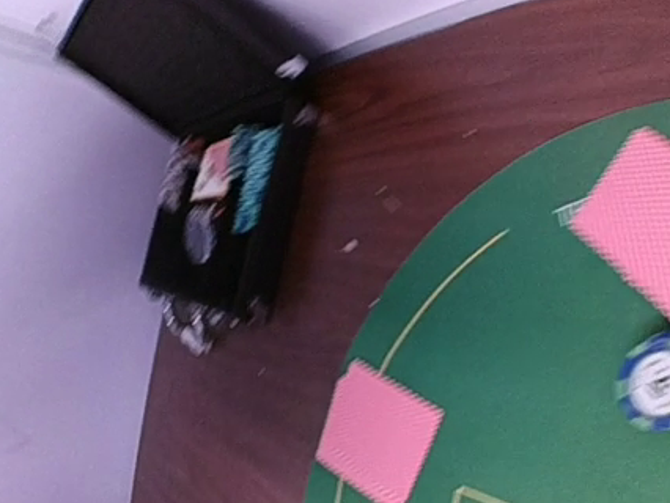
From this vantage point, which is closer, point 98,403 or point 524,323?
point 524,323

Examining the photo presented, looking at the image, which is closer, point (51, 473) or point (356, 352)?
point (356, 352)

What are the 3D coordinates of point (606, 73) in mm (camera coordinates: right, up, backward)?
(150, 102, -261)

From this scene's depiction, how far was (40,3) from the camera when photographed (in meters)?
0.509

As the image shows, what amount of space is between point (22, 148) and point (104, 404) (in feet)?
1.202

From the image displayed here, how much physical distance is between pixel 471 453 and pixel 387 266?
142mm

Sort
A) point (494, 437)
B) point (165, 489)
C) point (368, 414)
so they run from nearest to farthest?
point (494, 437) < point (368, 414) < point (165, 489)

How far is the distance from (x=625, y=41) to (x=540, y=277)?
0.474 feet

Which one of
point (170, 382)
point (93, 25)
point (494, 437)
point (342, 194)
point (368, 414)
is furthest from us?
point (170, 382)

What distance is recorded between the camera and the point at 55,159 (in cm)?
63.5

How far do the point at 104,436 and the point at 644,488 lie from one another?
69.1cm

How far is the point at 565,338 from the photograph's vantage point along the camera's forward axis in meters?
0.244

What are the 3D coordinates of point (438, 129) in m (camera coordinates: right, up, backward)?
(0.070, 0.085, -0.358)

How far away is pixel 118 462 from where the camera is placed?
2.261 ft

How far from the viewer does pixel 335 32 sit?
0.494m

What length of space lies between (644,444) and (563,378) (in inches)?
2.11

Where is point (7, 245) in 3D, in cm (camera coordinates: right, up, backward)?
(-42.2, 1.4, -60.1)

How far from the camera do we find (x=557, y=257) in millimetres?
260

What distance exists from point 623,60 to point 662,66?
0.97 inches

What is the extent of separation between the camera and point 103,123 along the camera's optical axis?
0.670 metres

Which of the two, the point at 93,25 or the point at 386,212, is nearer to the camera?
the point at 386,212

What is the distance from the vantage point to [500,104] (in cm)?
31.8

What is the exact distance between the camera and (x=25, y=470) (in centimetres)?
61.1
